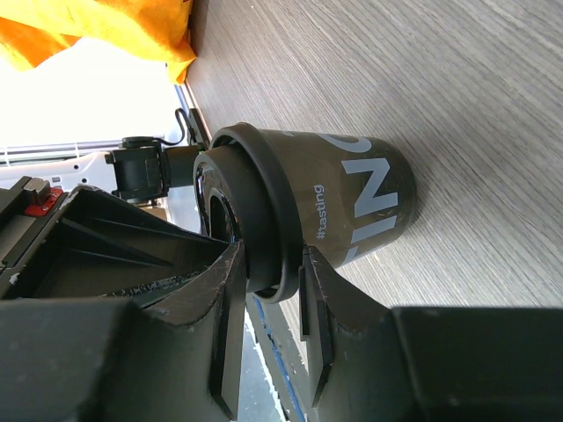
The spot at pixel [264, 43]: more than 17 centimetres from the lens or not?
A. No
B. Yes
Answer:
B.
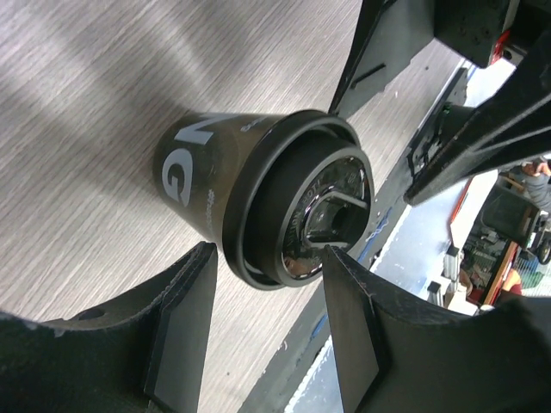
The spot at pixel [38, 102]: more than 8 centimetres from the lens or not?
A. Yes
B. No
Answer:
A.
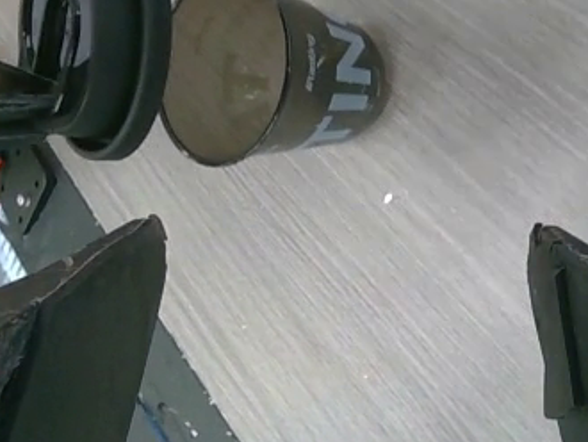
The spot at pixel [424, 278]: more than 20 centimetres from the lens or not?
A. Yes
B. No
Answer:
A.
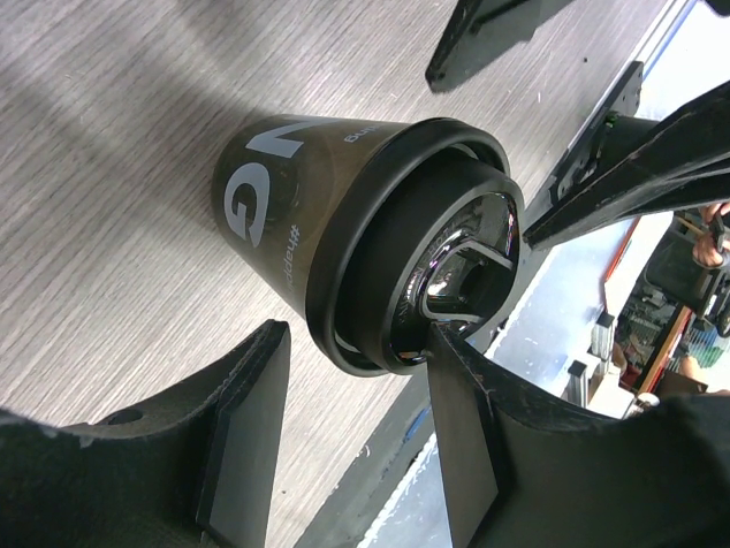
The spot at pixel [346, 24]: more than 40 centimetres from the lens or not?
A. Yes
B. No
Answer:
B.
